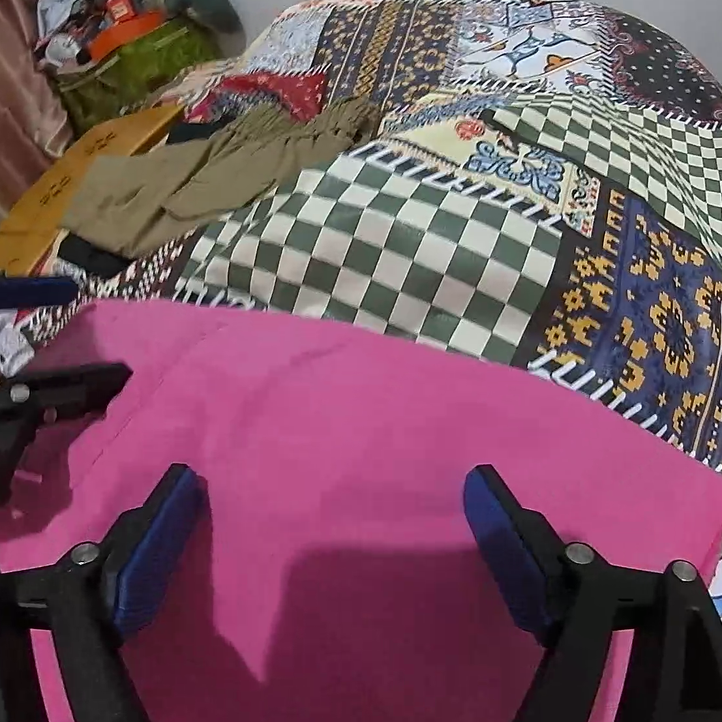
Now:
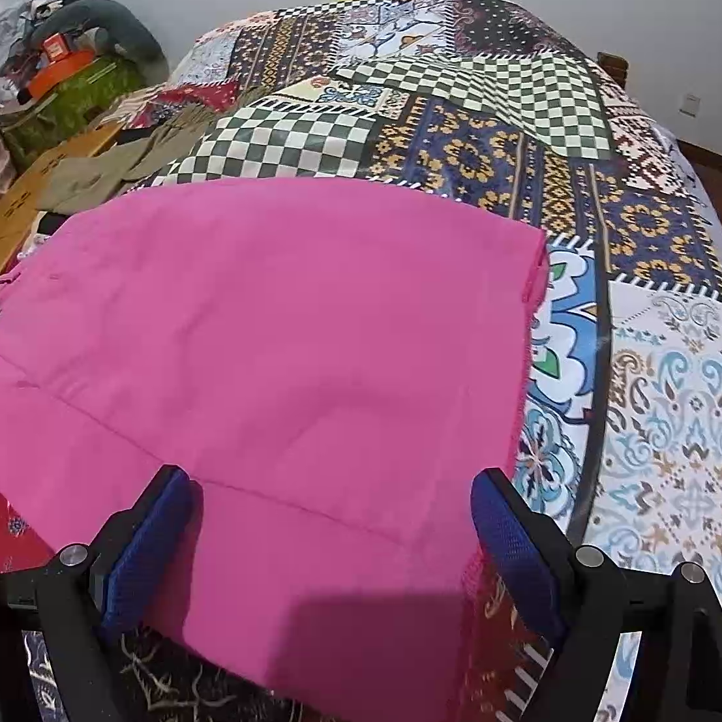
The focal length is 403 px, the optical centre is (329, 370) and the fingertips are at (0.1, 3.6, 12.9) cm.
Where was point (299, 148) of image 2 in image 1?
[440, 271]
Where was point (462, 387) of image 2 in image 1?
out of view
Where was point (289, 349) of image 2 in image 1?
out of view
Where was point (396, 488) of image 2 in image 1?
out of view
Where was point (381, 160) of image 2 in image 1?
[565, 322]
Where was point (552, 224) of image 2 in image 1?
out of view
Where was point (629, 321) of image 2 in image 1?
out of view
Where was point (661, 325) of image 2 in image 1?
out of view
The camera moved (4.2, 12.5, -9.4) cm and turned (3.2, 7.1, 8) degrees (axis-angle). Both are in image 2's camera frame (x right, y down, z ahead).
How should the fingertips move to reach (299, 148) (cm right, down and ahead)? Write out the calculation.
Same point in image 1: (440, 271)
Lens distortion: too large to triangulate
Depth ≈ 26.3 cm
Right of the camera ≈ -2.2 cm
Down from the camera ≈ -16.3 cm
From the fingertips = (right, down, depth) - fingertips = (-2.2, -16.3, 26.3) - (0.1, 3.6, 12.9) = (-2.3, -19.9, 13.4) cm
Between the fingers? no
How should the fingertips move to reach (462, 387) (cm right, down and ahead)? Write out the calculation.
Same point in image 1: out of view, so can't triangulate
Depth ≈ 13.1 cm
Right of the camera ≈ 4.5 cm
Down from the camera ≈ 0.6 cm
From the fingertips = (right, down, depth) - fingertips = (4.5, 0.6, 13.1) - (0.1, 3.6, 12.9) = (4.4, -3.0, 0.2) cm
Between the fingers? no
